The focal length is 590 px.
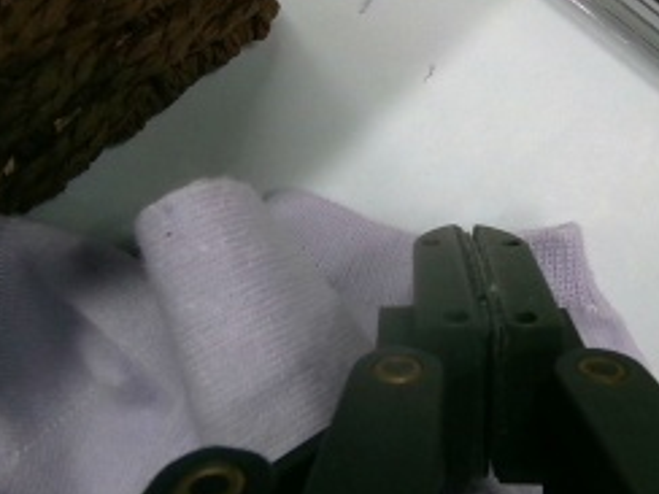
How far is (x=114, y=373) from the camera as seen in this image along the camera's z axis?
8.8cm

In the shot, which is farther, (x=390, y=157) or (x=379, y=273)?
(x=390, y=157)

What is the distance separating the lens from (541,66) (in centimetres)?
12.8

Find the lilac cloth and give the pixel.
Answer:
(244, 322)

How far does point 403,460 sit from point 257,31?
0.309ft

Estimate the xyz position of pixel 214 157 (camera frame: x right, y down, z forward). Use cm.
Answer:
(-2.2, -1.8, 11.9)

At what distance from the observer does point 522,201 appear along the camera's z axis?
0.386ft

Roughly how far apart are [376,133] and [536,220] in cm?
3.8

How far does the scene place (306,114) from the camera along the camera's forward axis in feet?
0.403

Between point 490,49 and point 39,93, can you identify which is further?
point 490,49

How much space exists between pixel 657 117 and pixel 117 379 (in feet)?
0.397

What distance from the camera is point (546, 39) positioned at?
131 millimetres

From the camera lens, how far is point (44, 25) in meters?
0.088

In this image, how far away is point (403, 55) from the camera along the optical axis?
5.05 inches

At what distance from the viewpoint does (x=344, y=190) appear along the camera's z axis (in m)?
0.118

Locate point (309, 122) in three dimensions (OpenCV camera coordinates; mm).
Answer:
(-4, -26, 122)
